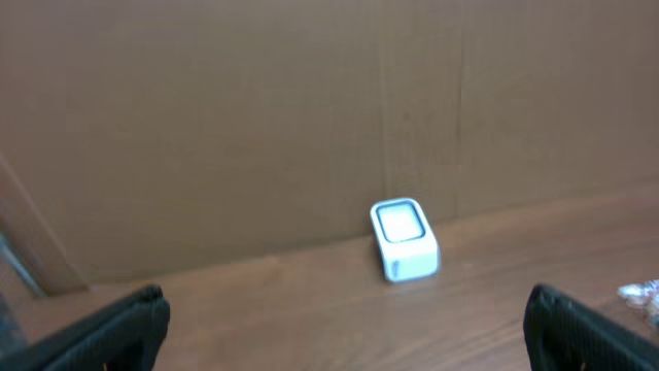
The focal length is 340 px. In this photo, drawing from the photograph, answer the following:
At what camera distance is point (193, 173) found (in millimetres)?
594

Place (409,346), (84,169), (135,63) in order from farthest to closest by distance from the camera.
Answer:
1. (84,169)
2. (135,63)
3. (409,346)

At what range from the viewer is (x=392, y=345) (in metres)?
0.455

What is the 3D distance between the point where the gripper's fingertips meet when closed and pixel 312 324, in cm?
45.1

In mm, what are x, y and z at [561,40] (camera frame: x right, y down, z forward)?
(383, -242, 551)

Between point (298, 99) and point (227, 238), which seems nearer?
point (298, 99)

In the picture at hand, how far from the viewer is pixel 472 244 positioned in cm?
60.9

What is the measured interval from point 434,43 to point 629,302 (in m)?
0.466

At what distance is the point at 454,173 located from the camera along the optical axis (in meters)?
0.647

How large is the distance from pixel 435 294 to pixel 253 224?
1.160 feet

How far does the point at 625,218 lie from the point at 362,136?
50.7 centimetres

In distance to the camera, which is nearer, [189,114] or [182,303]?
[189,114]

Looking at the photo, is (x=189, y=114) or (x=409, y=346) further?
(x=189, y=114)

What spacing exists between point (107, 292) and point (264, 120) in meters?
0.464

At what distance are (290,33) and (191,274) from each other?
1.591 ft

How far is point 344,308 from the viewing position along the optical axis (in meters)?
0.526

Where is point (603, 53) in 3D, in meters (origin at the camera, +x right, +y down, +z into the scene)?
(0.468, -0.229, 0.569)

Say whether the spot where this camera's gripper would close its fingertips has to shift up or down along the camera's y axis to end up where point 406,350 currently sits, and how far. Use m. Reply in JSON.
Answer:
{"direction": "down", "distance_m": 0.187}

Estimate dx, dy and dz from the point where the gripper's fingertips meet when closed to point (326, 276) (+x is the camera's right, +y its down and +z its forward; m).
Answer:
(-0.008, 0.127, 0.501)

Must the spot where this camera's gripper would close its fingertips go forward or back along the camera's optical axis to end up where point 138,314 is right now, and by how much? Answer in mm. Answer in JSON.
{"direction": "back", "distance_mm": 20}

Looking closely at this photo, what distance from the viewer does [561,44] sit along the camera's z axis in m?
0.555

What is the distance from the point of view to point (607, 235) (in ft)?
1.894

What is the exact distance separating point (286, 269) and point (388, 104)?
35.2 centimetres

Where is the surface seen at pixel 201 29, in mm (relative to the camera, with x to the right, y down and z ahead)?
(-192, -231, 489)

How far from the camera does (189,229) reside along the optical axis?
0.647 m

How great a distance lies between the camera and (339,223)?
67.2cm

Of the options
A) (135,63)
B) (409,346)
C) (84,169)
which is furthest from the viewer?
(84,169)
